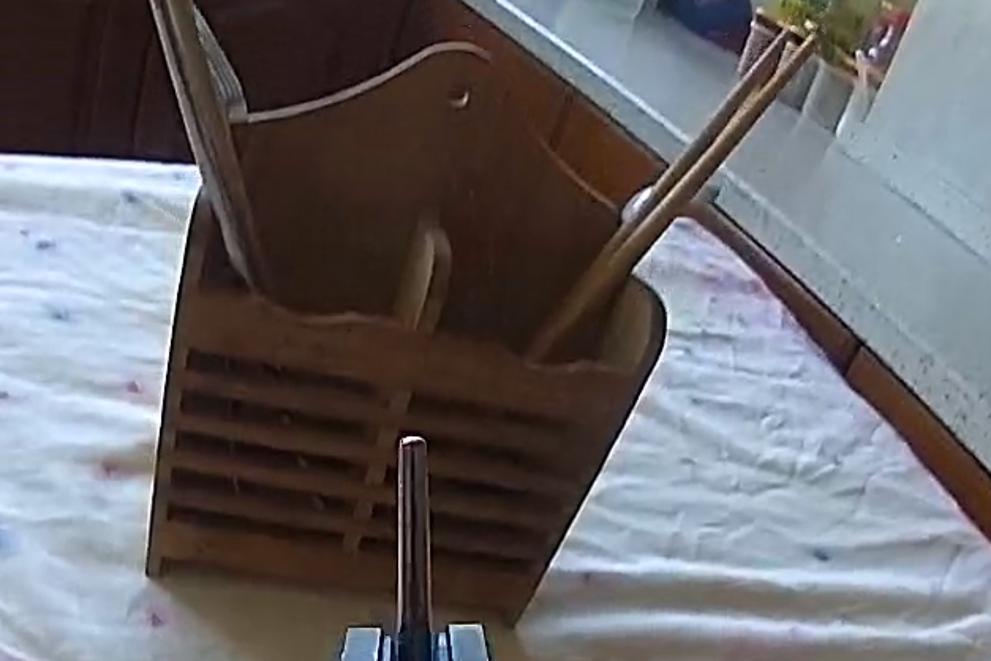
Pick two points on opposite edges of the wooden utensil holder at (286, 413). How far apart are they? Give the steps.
True size ≈ 18.7 cm
Opposite edges: (383, 593), (455, 50)
Apparent size = √((455 - 383)² + (593 - 50)²) = 548 px
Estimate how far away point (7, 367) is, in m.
0.392
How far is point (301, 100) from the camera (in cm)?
135.8
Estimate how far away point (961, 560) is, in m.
0.482
